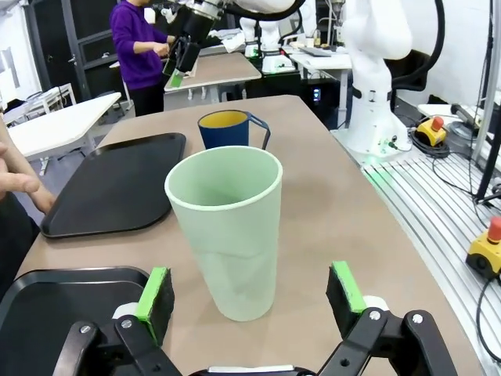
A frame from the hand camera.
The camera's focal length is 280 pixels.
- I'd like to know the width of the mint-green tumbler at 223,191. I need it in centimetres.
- It's about 7.5 centimetres across.
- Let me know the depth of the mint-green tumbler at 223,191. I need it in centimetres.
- Looks like 25.9 centimetres.
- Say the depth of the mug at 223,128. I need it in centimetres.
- Estimated at 39.0 centimetres.
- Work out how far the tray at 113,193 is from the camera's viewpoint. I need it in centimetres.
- Roughly 48.9 centimetres from the viewpoint.
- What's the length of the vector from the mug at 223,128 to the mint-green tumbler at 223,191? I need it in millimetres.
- Somewhere around 159 millimetres.
